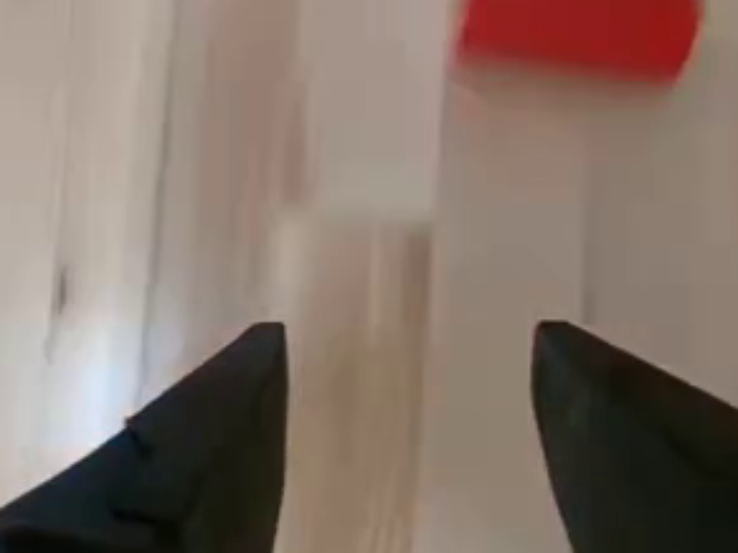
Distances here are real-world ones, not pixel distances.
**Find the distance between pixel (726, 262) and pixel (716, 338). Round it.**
0.02 m.

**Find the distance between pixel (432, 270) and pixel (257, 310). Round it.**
0.05 m.

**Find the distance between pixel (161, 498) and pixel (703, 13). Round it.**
0.24 m.

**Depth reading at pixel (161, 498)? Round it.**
0.06 m.

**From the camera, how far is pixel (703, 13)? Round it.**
0.24 m.

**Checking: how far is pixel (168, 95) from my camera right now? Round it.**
0.23 m.

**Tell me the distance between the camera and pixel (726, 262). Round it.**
0.24 m.

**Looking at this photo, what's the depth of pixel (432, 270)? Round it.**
0.23 m.

